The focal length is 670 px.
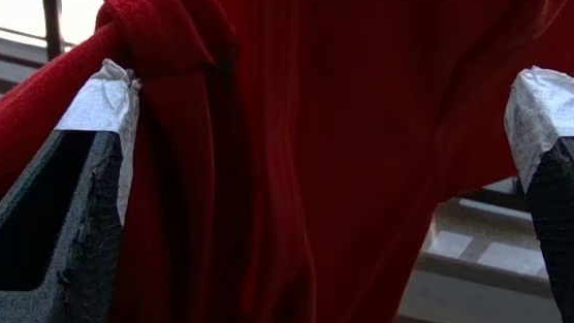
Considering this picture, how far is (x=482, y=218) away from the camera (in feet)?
2.995

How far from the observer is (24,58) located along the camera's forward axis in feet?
2.860

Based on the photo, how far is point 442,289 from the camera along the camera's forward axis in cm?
99.4

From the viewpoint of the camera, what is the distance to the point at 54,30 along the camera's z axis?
808mm
